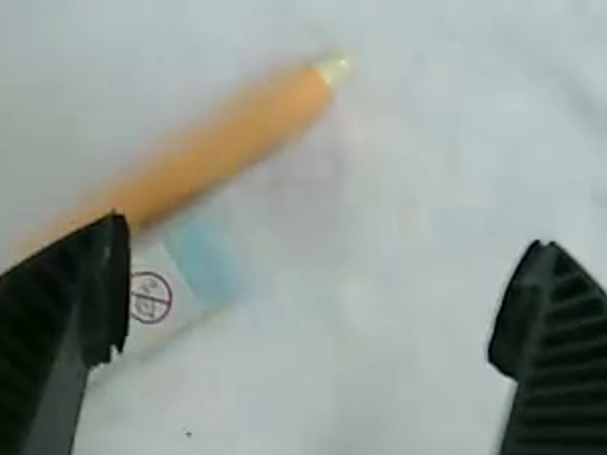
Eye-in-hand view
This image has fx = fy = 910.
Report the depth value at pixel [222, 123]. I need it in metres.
Maybe 0.191 metres.
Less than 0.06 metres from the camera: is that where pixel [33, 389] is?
No.
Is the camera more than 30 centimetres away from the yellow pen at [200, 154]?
No.
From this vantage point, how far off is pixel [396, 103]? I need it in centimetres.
I'd say 18.6 centimetres.
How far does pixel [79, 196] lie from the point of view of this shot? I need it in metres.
It's roughly 0.203 metres from the lens.
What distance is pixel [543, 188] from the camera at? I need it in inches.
That's 7.2 inches.
